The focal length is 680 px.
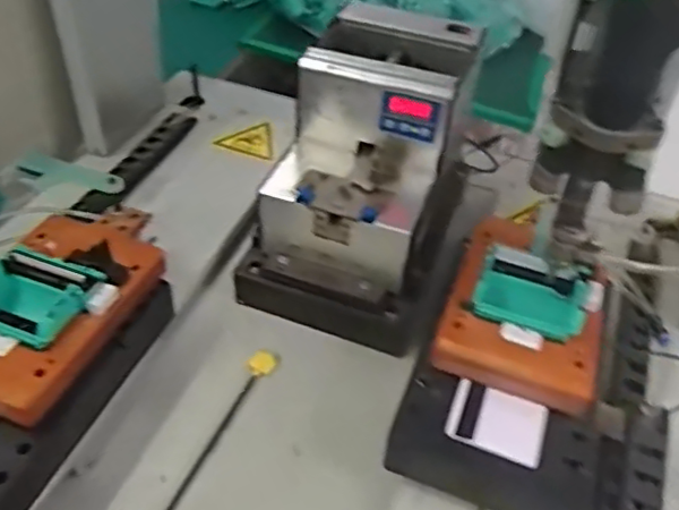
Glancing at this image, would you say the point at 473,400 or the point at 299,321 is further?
the point at 299,321

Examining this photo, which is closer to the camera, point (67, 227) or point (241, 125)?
point (67, 227)

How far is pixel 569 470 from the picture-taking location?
41.5 centimetres

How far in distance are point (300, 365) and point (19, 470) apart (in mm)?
218

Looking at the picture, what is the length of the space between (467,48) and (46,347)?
1.291 feet

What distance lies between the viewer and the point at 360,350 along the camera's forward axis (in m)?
0.551

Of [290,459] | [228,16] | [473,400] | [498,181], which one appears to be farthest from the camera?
[228,16]

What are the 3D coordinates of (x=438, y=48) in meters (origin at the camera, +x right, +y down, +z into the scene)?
(0.083, -0.173, 0.564)

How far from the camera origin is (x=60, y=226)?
0.505 metres

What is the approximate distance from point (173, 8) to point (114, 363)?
987 millimetres

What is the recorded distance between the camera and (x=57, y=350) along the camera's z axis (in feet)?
1.368

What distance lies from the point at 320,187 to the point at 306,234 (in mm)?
39

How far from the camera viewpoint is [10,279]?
459 millimetres

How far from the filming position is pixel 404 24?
22.20 inches

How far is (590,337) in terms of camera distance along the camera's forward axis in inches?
17.70

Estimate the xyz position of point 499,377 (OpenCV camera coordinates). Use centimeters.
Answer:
(10.2, 7.8, 43.6)

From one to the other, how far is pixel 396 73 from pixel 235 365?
0.844ft

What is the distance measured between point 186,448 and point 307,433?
3.40 inches

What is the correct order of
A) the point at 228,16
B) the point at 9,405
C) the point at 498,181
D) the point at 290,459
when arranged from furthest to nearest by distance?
the point at 228,16 → the point at 498,181 → the point at 290,459 → the point at 9,405

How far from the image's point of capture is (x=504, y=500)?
42.9cm

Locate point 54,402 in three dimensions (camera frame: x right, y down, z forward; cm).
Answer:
(-17.2, 8.9, 41.1)

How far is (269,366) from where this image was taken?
0.538 meters

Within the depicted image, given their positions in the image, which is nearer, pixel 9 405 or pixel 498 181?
pixel 9 405
